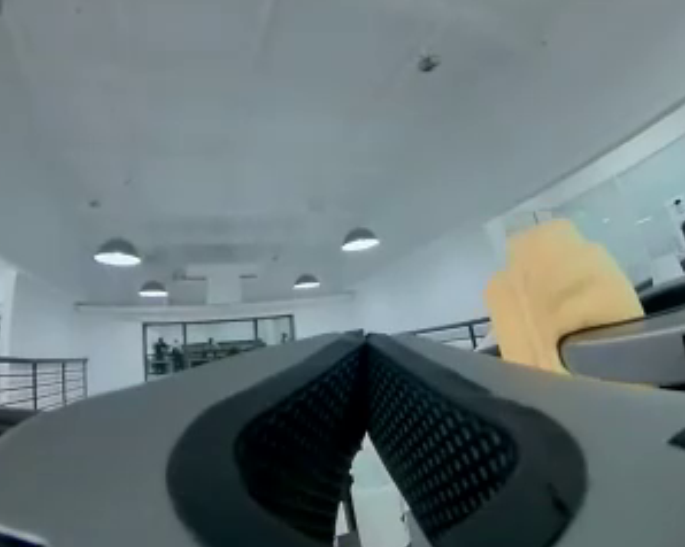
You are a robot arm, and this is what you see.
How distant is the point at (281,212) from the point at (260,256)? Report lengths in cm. That's roughly 197.8cm.
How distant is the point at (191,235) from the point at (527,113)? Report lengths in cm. That's roughly 557.4cm.
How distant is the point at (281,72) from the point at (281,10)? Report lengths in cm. That's roughly 69.9cm.
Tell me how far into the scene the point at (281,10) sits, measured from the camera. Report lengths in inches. Depth: 85.9in.
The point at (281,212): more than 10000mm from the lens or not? no
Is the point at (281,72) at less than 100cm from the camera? no
